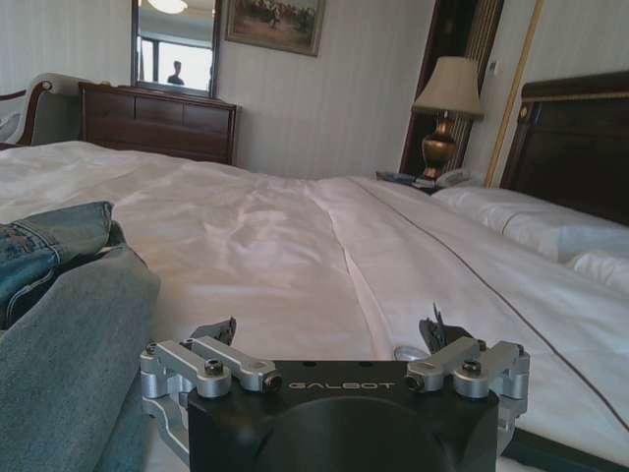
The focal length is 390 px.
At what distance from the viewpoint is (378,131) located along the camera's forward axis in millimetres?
3597

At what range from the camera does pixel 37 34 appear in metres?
3.097

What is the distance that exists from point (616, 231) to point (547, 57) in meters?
1.108

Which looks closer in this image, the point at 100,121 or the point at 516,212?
the point at 516,212

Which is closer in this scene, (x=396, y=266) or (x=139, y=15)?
(x=396, y=266)

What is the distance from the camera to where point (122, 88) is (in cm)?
287.7

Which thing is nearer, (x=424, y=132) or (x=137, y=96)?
(x=137, y=96)

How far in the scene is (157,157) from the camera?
150.4cm

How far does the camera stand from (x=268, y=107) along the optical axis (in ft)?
11.321

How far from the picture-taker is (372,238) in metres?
0.763

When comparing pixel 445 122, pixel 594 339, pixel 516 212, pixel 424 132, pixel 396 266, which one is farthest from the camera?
pixel 424 132

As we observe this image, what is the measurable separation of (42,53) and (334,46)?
2.432 meters

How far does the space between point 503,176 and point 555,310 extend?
165.7 cm

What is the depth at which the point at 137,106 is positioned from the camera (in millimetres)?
2903

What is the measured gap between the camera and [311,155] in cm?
361.6

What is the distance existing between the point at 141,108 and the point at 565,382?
3.175 metres

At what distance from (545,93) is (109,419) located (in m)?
2.045

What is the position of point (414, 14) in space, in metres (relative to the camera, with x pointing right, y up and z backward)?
(0.907, 1.954, -3.322)

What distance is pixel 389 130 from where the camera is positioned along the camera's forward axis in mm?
3602

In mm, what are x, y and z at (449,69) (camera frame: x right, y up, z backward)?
(801, 972, -2194)

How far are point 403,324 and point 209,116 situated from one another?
2.854m

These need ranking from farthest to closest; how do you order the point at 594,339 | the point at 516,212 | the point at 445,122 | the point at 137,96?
the point at 137,96
the point at 445,122
the point at 516,212
the point at 594,339

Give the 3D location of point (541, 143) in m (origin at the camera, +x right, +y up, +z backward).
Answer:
(1.073, 0.443, -1.772)
